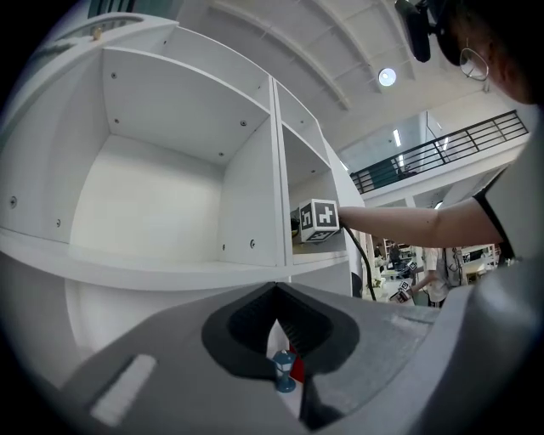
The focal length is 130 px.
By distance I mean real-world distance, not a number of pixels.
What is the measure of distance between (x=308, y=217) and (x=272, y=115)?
24.0 centimetres

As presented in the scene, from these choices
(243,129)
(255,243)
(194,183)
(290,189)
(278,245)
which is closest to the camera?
(278,245)

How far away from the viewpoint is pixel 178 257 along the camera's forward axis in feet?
0.87

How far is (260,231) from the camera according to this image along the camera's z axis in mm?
194

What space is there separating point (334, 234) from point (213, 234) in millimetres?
361

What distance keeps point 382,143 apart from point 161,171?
525.3 cm

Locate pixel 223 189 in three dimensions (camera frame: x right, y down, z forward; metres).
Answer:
(-0.144, -0.087, 0.360)

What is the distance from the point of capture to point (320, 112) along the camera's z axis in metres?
3.13

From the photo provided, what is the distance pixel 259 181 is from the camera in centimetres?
21.8

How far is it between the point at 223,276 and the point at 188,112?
0.33m

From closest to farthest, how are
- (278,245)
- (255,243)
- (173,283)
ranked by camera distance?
(173,283) → (278,245) → (255,243)

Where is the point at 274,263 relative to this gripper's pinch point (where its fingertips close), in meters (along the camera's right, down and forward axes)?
(-0.005, 0.006, 0.051)

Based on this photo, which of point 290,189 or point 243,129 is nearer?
point 243,129

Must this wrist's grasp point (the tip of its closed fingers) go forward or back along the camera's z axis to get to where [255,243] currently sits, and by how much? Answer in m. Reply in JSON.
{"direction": "forward", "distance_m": 0.089}

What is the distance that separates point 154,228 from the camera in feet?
0.79

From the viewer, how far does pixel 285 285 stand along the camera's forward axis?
98 mm

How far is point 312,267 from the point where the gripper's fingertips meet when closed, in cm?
12.0

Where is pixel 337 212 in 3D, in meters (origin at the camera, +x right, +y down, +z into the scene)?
(0.139, -0.012, 0.261)

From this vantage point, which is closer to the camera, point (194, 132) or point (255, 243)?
point (255, 243)

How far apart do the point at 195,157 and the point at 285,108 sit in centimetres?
42.3

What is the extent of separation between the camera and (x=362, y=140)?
10.882 feet

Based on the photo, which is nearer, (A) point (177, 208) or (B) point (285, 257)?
(B) point (285, 257)

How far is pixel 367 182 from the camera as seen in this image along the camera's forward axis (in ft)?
11.41

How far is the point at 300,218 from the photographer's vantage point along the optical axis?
30.0cm

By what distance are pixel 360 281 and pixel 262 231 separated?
0.89m

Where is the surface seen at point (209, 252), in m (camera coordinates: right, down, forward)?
(-0.170, 0.093, 0.319)

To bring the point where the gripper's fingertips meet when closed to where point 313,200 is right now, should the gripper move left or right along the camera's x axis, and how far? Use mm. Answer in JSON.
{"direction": "right", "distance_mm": 74}
